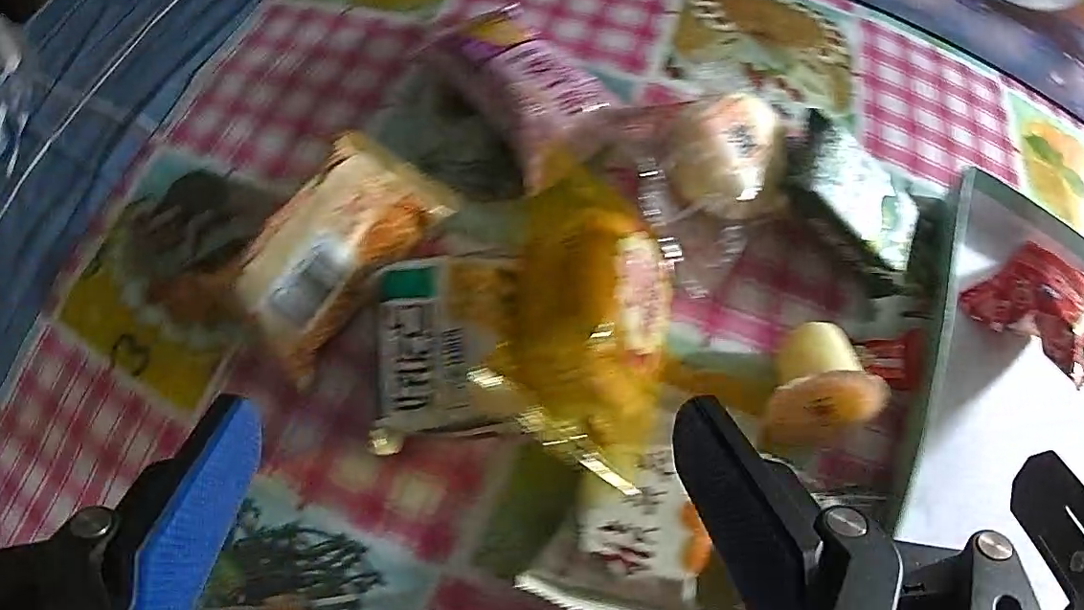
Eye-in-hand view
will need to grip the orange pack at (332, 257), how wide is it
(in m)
0.045m.
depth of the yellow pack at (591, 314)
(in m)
0.176m.
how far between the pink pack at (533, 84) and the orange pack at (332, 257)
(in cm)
11.5cm.
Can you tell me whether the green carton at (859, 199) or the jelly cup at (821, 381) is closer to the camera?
The jelly cup.
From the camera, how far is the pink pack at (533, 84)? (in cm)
25.2cm.
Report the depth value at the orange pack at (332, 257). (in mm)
228mm.
